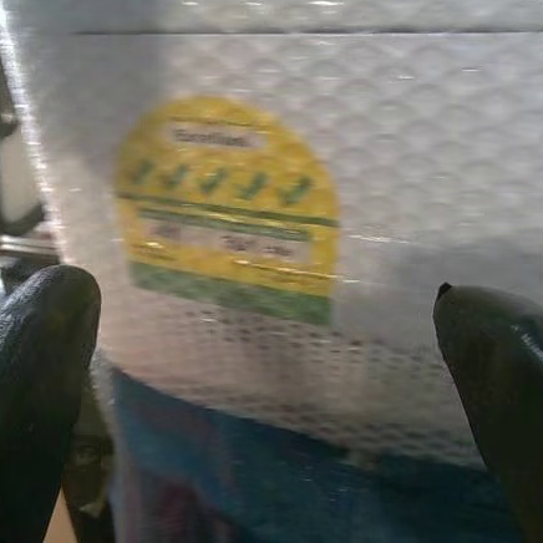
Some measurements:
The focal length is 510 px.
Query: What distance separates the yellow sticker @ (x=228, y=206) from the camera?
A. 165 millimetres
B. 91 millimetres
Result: A.
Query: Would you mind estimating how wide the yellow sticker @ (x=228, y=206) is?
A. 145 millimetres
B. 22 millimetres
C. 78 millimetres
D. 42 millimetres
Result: C.
